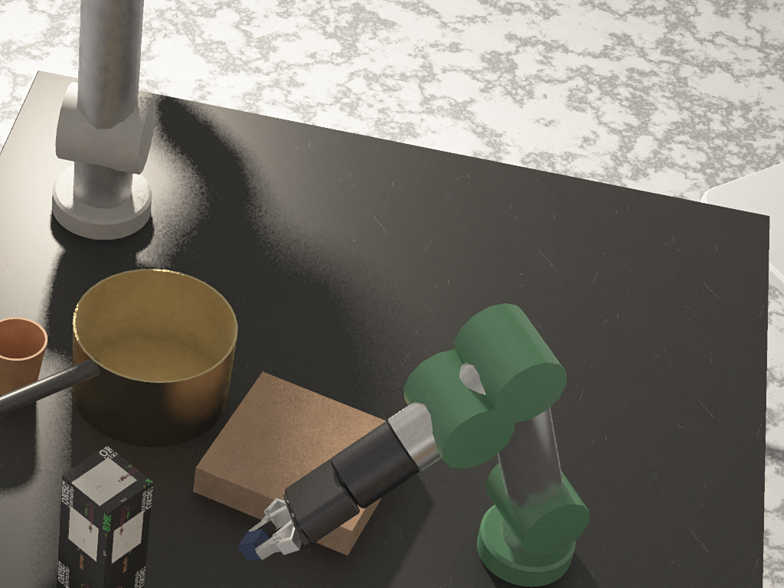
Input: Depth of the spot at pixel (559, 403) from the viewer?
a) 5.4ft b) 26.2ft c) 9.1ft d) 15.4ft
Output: c)
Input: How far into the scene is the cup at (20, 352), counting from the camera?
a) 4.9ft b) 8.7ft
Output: b)
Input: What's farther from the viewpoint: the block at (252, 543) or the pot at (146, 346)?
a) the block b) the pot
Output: b)
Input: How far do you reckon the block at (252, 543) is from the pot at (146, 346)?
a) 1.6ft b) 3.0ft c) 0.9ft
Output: a)
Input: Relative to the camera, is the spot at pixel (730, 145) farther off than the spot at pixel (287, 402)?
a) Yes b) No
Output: a)
